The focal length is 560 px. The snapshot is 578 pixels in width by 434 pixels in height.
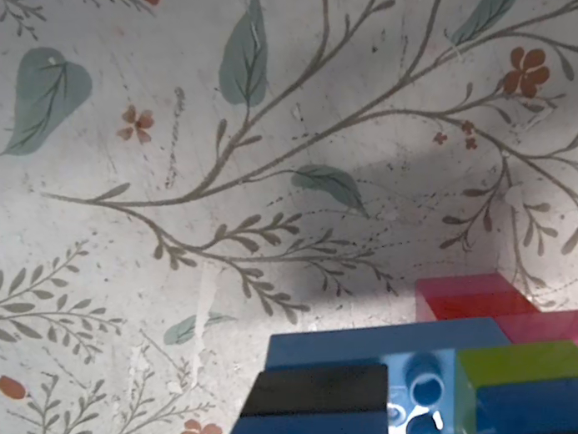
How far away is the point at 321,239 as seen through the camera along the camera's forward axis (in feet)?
0.63

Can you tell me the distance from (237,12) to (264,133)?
0.04m

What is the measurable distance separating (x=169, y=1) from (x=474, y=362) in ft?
0.43

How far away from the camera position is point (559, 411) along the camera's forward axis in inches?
4.02

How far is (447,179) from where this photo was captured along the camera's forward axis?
0.18m

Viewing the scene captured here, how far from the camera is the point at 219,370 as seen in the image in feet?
0.66

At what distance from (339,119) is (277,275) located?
0.174 feet

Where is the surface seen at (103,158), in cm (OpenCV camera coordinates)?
(-5.5, -1.6, 19.0)

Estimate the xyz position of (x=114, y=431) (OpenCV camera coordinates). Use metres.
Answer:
(-0.058, 0.070, 0.206)

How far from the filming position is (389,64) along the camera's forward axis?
0.591 feet

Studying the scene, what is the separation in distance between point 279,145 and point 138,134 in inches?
1.69

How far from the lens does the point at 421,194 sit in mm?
187

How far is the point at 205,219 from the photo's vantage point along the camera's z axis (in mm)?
191

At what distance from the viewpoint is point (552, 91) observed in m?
0.18

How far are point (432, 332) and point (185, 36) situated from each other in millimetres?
111

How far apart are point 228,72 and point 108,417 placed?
11.7cm

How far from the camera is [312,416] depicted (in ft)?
0.38

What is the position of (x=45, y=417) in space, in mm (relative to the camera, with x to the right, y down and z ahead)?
(-80, 64, 206)
